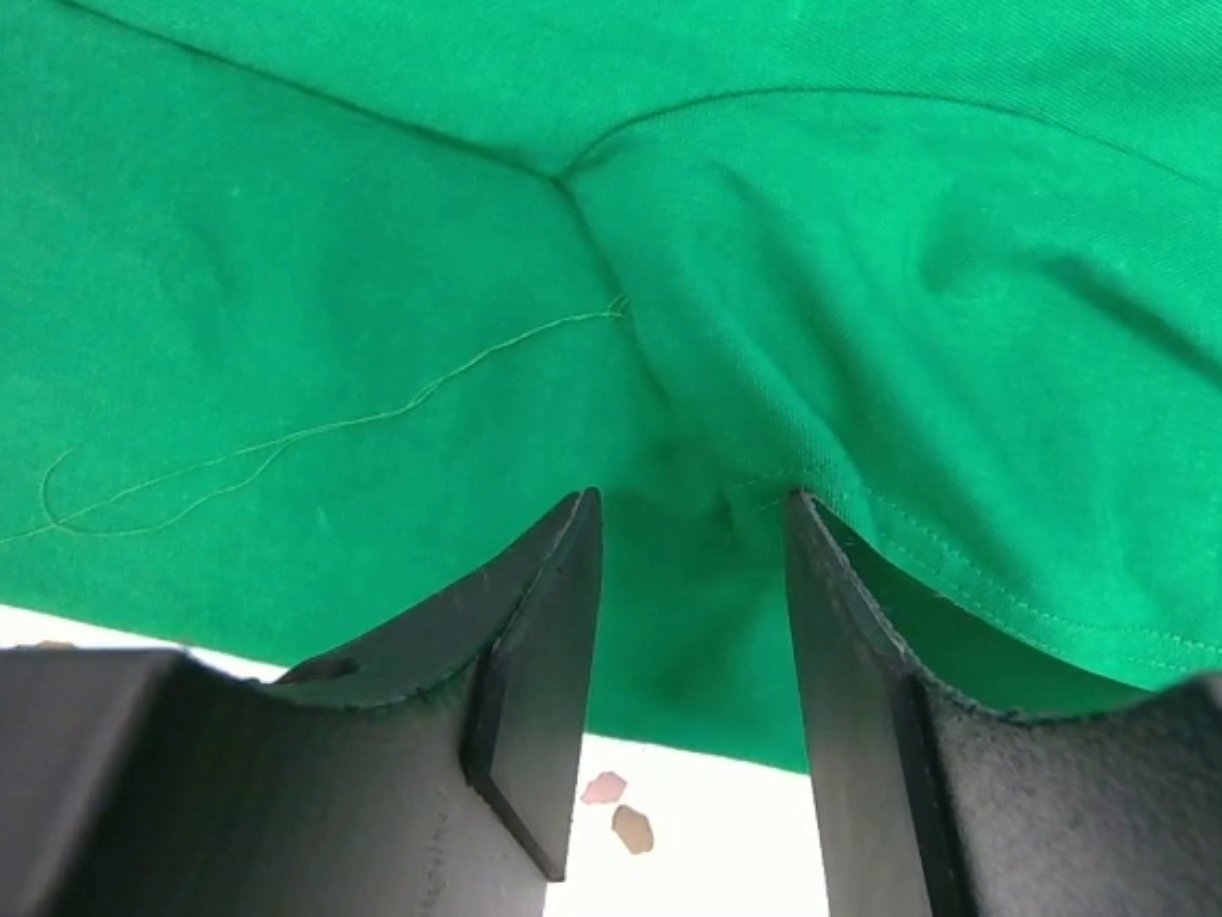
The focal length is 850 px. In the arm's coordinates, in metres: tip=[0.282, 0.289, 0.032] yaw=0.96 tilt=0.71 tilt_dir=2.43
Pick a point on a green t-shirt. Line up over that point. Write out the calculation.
Green t-shirt: pixel (967, 187)
Spot straight below the gripper: (684, 492)
Offset right in the picture ≈ 0.050 m
Offset up in the picture ≈ 0.057 m
Picture right, in the arm's axes = (cos(yaw), sin(yaw)) = (cos(0.96), sin(0.96)) = (0.574, 0.819)
Picture up, in the arm's axes = (-sin(yaw), cos(yaw)) = (-0.819, 0.574)
Move = offset right × picture right + offset up × picture up = 0.050 × (0.574, 0.819) + 0.057 × (-0.819, 0.574) = (-0.018, 0.074) m
New position = tip + move = (0.282, 0.289) + (-0.018, 0.074) = (0.264, 0.363) m
Distance to move = √((-0.018)² + 0.074²) = 0.076 m
Lined up to begin with (within 0.02 m)? 0.076 ≥ 0.02, so no
